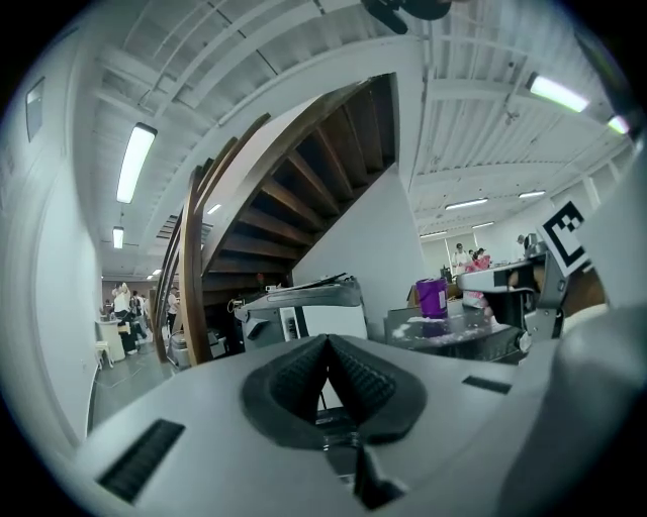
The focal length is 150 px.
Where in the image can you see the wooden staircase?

<302, 212>

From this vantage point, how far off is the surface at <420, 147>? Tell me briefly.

Roughly 128 centimeters.

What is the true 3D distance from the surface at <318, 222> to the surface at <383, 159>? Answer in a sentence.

I get 120 centimeters.

